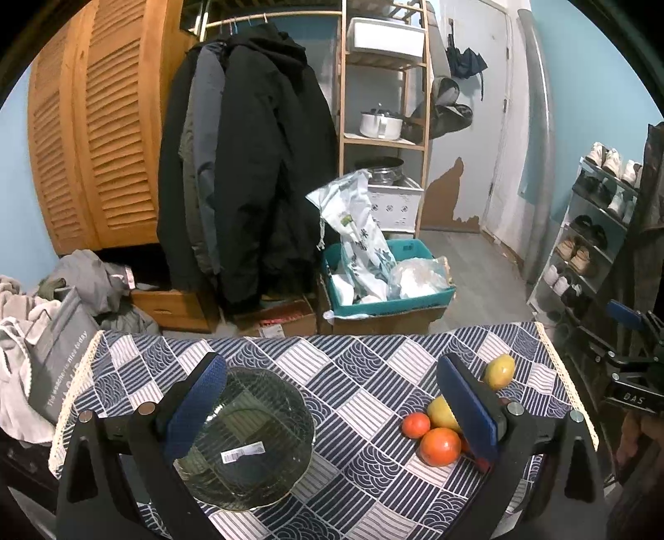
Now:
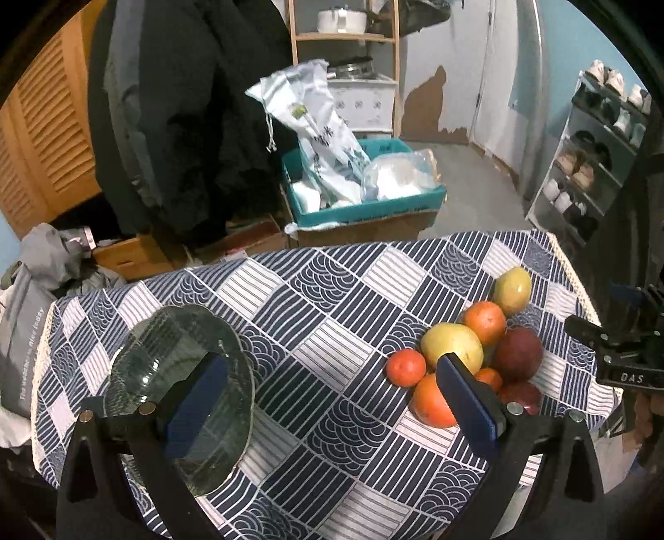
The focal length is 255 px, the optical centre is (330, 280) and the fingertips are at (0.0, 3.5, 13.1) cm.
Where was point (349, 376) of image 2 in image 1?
[375, 430]
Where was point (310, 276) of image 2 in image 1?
[349, 358]
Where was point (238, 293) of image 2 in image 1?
[294, 365]
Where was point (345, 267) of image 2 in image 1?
[375, 353]
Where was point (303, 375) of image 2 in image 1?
[343, 427]
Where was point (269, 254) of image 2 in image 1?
[318, 337]
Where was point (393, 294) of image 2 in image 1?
[408, 374]
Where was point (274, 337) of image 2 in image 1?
[323, 399]
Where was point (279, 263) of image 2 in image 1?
[326, 345]
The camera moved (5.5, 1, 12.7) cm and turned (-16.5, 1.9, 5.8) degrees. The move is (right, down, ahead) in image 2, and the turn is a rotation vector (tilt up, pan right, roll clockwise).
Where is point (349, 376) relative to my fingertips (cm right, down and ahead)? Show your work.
Match in image 1: (375, 430)
Lens distortion: too large to triangulate
Depth ≈ 28.1 cm
Right of the camera ≈ 2.2 cm
Down from the camera ≈ 11.2 cm
Offset = (right, down, depth) - fingertips = (2.2, 11.2, 28.1) - (0.0, 3.5, 13.1) = (2.2, 7.7, 15.0) cm
Would closing now pinch that exact spot? no
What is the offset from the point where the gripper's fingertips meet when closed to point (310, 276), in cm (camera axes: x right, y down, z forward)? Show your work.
Match in image 1: (349, 358)
Lens distortion: small
Without the rotation = (349, 358) rotated by (16.5, -1.9, -5.8) degrees = (344, 281)
Parallax in x = 344 - 310 = 34 px
Pixels from centre = 344 - 330 = 14 px
Depth = (focal length · move right - pixels from centre · move ahead) / parallax = (255 · 5.5 - 14 · 12.7) / 34 = (1402.5 - 177.8) / 34 = 1224.7 / 34 = 36.0 cm
Right of the camera = (x - centre x) · depth / focal length = (310 - 330) · 36.0 / 255 = -2.8 cm
Down from the camera = (y - centre y) · depth / focal length = (276 - 280) · 36.0 / 255 = -0.6 cm
Offset = (right, down, depth) - fingertips = (-2.8, -0.6, 36.0) - (0.0, 3.5, 13.1) = (-2.8, -4.1, 22.9) cm
Would closing now pinch that exact spot? no
